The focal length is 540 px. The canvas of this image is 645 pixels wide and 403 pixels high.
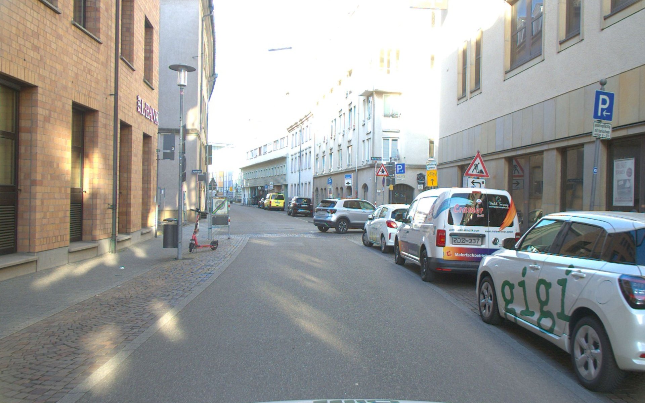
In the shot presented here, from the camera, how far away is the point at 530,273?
6034mm

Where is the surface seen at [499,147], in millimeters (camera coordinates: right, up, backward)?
(5158, 1460, -16268)

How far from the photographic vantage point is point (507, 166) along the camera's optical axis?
1596cm

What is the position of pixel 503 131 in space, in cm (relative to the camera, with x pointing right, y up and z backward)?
(519, 188, -1599)

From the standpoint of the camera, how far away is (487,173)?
16.8 meters

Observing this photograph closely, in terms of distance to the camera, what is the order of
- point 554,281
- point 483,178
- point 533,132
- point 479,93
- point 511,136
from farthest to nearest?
1. point 479,93
2. point 483,178
3. point 511,136
4. point 533,132
5. point 554,281

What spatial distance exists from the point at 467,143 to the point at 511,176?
10.7 ft

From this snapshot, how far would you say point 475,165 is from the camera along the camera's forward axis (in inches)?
649

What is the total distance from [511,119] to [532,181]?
208cm

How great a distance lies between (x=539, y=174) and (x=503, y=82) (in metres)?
2.85

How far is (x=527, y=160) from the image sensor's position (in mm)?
16305

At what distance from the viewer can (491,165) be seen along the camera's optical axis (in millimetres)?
16855

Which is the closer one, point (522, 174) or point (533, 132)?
point (533, 132)

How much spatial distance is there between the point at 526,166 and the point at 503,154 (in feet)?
3.79

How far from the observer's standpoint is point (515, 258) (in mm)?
6512

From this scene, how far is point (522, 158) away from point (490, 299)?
10.5 metres

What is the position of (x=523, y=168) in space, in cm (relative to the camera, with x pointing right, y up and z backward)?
(597, 86, -1657)

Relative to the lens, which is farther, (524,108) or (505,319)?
(524,108)

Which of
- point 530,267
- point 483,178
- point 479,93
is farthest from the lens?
point 479,93

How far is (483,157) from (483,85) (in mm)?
2342

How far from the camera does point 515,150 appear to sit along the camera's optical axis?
1508 centimetres

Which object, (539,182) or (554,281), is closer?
(554,281)

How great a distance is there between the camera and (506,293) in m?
6.67
